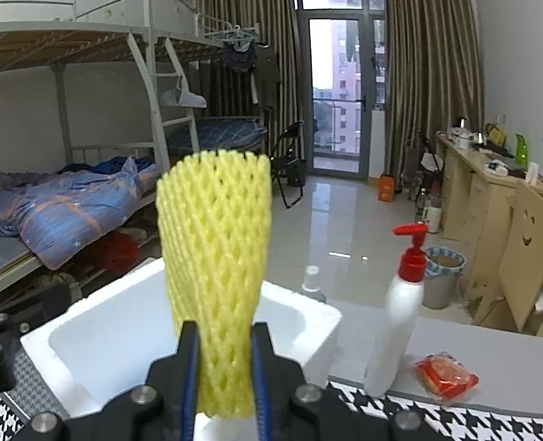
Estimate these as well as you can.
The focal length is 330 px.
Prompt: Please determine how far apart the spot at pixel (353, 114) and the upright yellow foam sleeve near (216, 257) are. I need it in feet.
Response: 12.8ft.

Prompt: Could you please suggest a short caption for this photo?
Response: Robot gripper at work in a dorm room

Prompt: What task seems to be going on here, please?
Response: Handling a yellow, bumpy foam-like item over a white box

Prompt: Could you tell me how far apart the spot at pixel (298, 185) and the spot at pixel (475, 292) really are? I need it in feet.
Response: 7.3ft.

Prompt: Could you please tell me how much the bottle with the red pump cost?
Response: I can't tell what the bottle cost from the photo.

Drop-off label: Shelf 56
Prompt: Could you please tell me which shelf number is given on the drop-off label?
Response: The drop-off label gives shelf 56.

